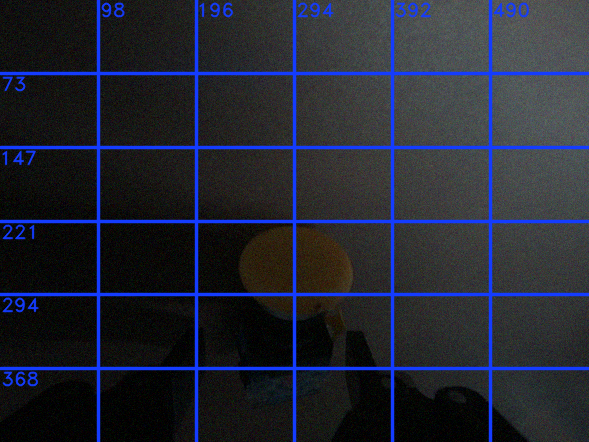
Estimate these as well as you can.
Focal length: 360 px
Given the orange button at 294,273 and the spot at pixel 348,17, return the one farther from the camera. The orange button at 294,273.
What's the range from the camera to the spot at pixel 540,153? 5.8 in.
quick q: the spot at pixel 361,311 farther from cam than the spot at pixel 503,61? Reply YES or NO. YES.
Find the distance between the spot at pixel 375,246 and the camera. 6.0 in.
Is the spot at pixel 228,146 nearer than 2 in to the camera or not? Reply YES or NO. NO.
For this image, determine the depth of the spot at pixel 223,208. 4.7 in.
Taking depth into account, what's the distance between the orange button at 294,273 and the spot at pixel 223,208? 1.3 in.
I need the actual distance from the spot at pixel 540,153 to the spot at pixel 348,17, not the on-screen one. 4.2 in.
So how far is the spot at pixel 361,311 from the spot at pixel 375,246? 1.8 in.
